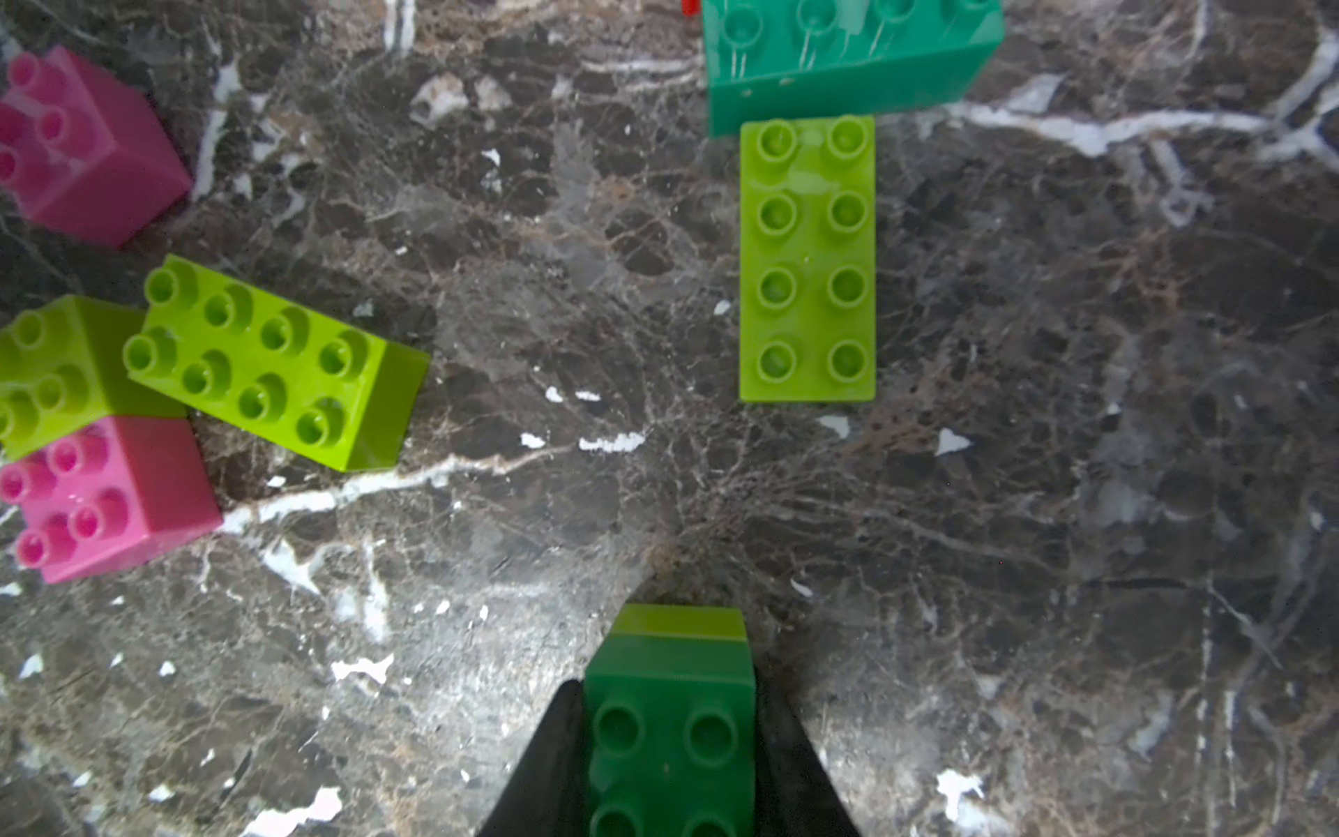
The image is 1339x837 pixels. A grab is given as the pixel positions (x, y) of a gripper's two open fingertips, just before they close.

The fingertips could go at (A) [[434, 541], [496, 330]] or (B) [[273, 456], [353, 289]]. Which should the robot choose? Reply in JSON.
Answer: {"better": "B", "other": "misses"}

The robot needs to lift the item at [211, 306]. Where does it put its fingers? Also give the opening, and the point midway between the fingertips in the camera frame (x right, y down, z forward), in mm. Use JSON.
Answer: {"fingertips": [[267, 468], [333, 267]], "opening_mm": 54, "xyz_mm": [-100, -16, 128]}

